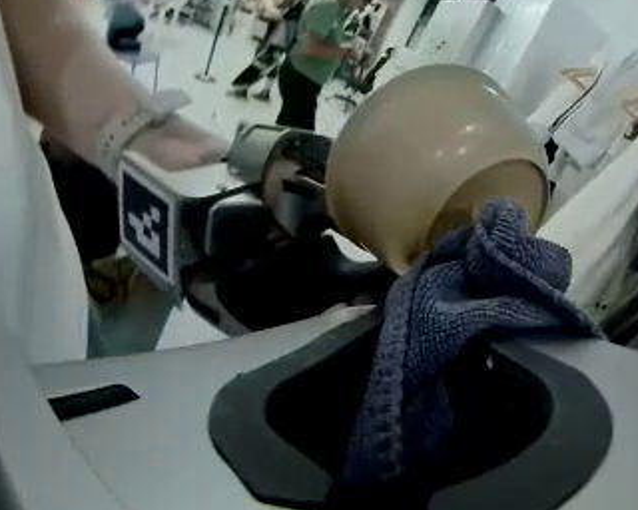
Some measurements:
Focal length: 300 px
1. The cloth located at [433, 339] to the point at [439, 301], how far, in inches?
0.4in.
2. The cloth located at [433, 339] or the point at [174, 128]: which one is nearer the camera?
The cloth located at [433, 339].
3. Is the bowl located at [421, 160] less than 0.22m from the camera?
Yes.
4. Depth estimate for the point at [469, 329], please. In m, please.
0.080m.
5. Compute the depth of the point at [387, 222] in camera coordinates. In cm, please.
11.8cm.
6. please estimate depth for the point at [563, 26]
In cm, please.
69.4cm.
